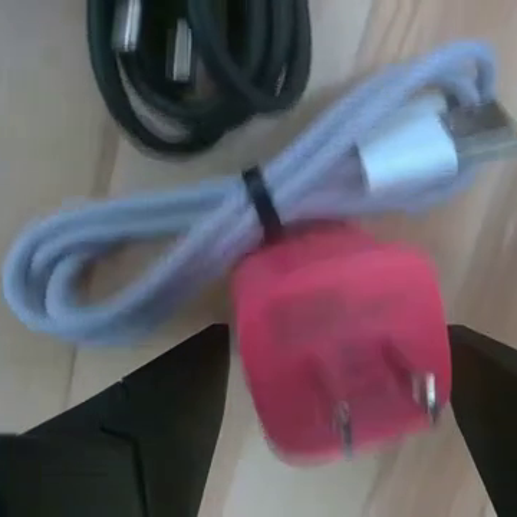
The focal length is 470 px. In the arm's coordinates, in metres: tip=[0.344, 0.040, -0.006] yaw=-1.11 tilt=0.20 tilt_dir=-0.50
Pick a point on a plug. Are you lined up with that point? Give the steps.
Plug: at (338, 338)
Spot straight below the gripper: (337, 341)
Gap right in the picture ≈ -0.009 m
Gap up in the picture ≈ 0.015 m
Picture right, in the arm's axes = (cos(yaw), sin(yaw)) = (cos(-1.11), sin(-1.11)) = (0.445, -0.896)
Picture up, in the arm's axes = (-sin(yaw), cos(yaw)) = (0.896, 0.445)
Move = gap right · picture right + gap up · picture up = -0.009 · (0.445, -0.896) + 0.015 · (0.896, 0.445) = (0.009, 0.015) m
Goal = tip + move = (0.344, 0.040) + (0.009, 0.015) = (0.353, 0.055) m
Length of the move = √(0.009² + 0.015²) = 0.017 m
Lined up (within 0.02 m)? 0.017 < 0.02, so yes
